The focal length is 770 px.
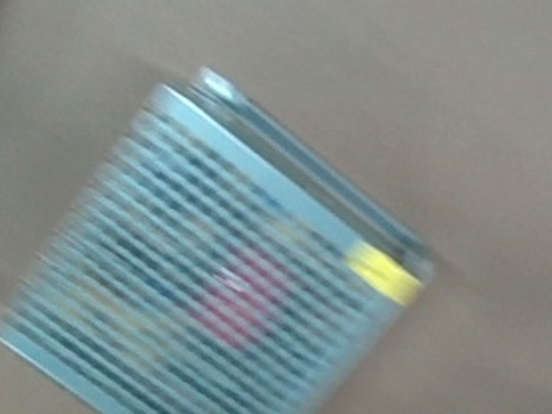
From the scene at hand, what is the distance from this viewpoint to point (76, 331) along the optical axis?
28.7cm

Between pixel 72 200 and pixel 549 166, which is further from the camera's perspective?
pixel 72 200

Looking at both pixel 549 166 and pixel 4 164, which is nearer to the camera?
pixel 549 166

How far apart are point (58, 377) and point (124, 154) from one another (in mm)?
84

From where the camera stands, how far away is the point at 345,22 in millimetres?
280

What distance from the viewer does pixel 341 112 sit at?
286 millimetres

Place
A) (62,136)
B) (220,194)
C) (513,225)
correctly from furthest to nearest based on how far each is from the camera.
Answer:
(62,136), (513,225), (220,194)

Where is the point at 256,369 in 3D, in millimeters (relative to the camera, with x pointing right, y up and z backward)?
(-7, -57, -271)

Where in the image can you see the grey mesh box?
(214,293)

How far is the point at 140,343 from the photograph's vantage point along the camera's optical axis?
0.928 ft

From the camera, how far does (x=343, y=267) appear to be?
257mm

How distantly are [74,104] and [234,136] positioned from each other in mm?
75

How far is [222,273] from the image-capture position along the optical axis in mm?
268

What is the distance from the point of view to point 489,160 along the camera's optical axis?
0.919 feet

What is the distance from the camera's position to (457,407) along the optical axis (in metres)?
0.300

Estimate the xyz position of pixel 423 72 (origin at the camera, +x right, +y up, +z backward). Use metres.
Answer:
(0.053, 0.048, -0.278)

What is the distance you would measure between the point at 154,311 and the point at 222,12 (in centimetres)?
10.8
